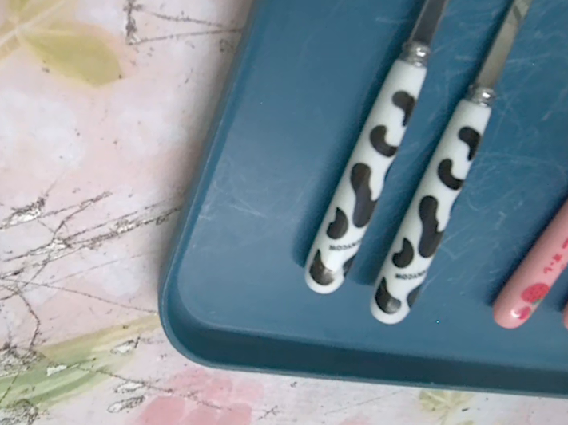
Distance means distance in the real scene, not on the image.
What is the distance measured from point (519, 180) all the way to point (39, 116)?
18.2 centimetres

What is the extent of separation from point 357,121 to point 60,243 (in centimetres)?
10.9

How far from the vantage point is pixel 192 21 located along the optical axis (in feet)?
0.514

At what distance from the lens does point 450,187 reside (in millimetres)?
203

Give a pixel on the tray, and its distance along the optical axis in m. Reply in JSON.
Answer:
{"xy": [231, 226], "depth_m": 0.194}

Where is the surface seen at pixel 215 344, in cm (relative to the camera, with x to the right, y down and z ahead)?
(-2.8, 4.8, 21.2)

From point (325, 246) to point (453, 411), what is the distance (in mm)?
159

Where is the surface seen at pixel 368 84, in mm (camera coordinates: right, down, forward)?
(26, -40, 186)

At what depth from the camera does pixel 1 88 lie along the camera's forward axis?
14.1 cm

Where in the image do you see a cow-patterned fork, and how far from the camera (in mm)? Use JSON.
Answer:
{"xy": [364, 177], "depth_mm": 189}

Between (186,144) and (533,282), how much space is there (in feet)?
0.519

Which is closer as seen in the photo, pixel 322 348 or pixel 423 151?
pixel 423 151

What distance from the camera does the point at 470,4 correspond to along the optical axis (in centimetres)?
18.5

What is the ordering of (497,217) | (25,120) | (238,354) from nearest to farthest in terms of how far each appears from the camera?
(25,120) → (238,354) → (497,217)

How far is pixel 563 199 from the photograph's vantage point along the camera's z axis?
9.83 inches

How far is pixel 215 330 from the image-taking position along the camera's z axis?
0.701 ft

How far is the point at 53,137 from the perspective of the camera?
0.508 feet

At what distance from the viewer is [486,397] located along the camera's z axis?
318 millimetres

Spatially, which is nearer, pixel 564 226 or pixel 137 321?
pixel 137 321
